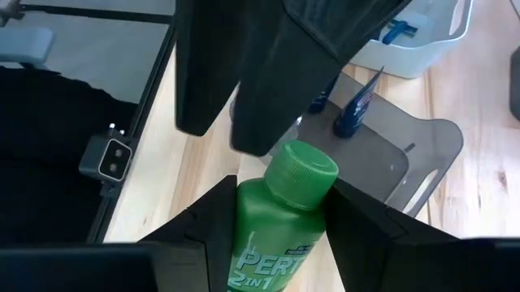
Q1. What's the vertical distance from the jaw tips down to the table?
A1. The tips are 20.5 cm up.

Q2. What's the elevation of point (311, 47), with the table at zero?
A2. Its height is 25.8 cm.

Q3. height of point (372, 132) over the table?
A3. It's 0.0 cm up.

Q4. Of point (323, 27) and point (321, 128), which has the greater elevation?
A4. Point (323, 27) is higher.

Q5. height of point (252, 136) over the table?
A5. Its height is 24.7 cm.

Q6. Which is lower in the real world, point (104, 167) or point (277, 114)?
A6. Point (104, 167) is lower.

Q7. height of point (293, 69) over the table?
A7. Its height is 25.6 cm.

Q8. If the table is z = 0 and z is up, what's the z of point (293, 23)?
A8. Its height is 26.5 cm.

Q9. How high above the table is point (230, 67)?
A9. It's 22.5 cm up.

